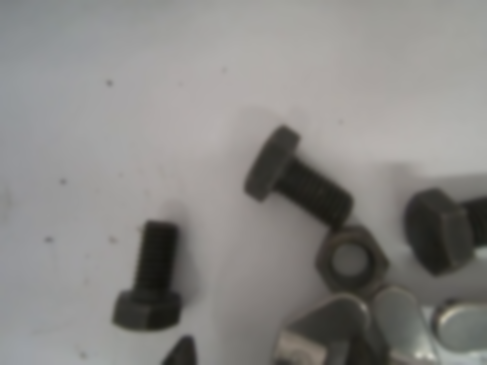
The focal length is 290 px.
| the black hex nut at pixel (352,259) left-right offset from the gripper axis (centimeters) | 3 to the right |
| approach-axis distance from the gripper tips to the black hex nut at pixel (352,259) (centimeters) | 2 |
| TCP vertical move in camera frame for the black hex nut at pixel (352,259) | up |
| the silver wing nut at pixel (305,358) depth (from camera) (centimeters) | 9 |
